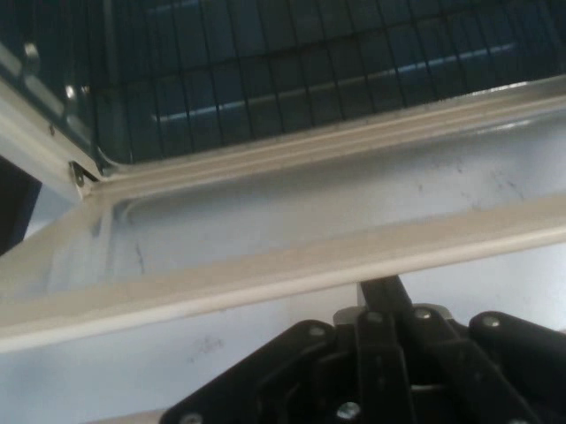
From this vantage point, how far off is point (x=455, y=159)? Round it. 42 centimetres
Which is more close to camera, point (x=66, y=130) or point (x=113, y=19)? point (x=66, y=130)
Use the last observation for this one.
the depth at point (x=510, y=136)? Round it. 42 centimetres
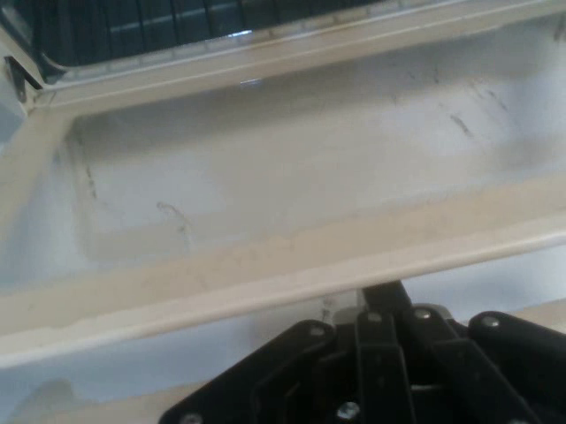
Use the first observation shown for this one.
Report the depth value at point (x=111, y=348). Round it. 40 centimetres
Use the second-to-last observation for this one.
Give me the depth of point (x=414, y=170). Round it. 42 centimetres
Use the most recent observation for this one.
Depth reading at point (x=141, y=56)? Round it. 40 centimetres
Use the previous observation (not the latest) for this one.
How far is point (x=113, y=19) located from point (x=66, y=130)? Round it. 12 centimetres
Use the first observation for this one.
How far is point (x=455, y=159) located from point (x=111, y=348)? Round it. 30 centimetres
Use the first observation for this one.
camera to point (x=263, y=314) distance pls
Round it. 40 centimetres
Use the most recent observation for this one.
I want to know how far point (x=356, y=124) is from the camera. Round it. 38 centimetres
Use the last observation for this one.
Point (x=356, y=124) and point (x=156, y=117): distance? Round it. 15 centimetres
